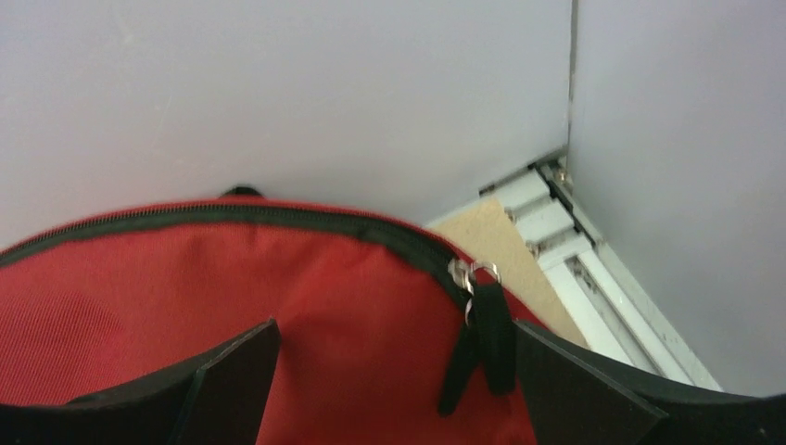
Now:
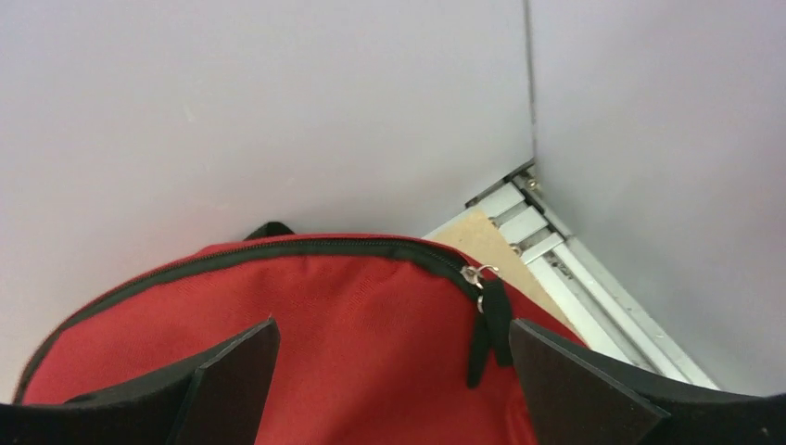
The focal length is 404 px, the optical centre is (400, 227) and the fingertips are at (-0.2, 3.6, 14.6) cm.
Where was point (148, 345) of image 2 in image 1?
[50, 315]
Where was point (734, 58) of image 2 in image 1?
out of view
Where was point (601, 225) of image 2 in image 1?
[641, 232]
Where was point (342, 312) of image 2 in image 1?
[296, 302]
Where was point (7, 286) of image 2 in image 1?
out of view
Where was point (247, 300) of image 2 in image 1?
[177, 274]
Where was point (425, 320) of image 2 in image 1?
[398, 326]
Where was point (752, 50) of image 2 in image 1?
out of view
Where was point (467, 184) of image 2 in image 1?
[483, 168]
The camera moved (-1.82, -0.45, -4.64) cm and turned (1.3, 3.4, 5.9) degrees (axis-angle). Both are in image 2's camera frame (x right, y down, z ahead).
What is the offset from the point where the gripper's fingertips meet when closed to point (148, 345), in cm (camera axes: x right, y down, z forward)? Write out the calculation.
Same point in image 1: (50, 315)
Lens distortion: small
Corrected for the turn = (50, 315) rotated by (-1.3, -3.4, -5.9) degrees = (16, 369)
Parallax in x = 16 − 148 = -132 px
Pixels from centre = 16 − 400 = -384 px
Depth = (focal length × move right − pixels from centre × move ahead) / parallax = (404 × (-1.82) − (-384) × (-4.64)) / (-132) = (-735.28 − 1781.76) / (-132) = -2517.04 / (-132) = 19.1 cm
Right of the camera ≈ -12.1 cm
Down from the camera ≈ 5.6 cm
Offset = (right, down, depth) − fingertips = (-12.1, 5.6, 19.1) − (-0.2, 3.6, 14.6) = (-11.9, 2.0, 4.5) cm
Would the fingertips close on that exact spot? no
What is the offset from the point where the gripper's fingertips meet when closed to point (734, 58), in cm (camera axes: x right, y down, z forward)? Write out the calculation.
Same point in image 1: out of view, so can't triangulate
Estimated depth ≈ 13.5 cm
Right of the camera ≈ 11.4 cm
Down from the camera ≈ -5.7 cm
Offset = (right, down, depth) − fingertips = (11.4, -5.7, 13.5) − (-0.2, 3.6, 14.6) = (11.6, -9.3, -1.1) cm
Would the fingertips close on that exact spot? no
